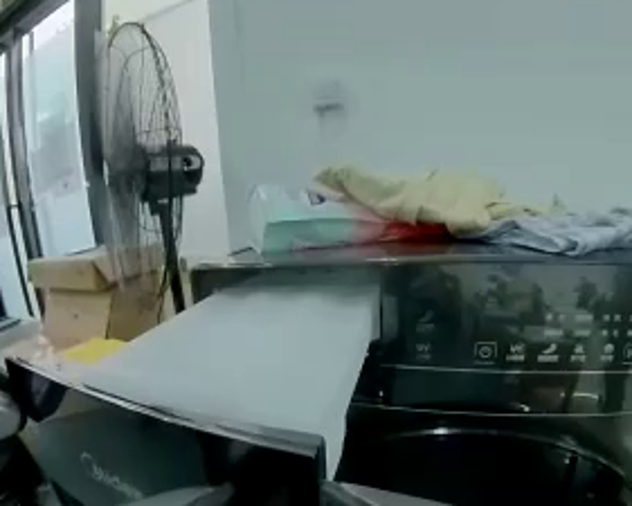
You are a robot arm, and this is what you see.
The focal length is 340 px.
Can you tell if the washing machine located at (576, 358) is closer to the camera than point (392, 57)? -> yes
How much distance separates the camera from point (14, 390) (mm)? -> 144mm
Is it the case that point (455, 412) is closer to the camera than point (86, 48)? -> yes
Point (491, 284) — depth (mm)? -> 269mm
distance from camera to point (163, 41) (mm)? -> 1501mm
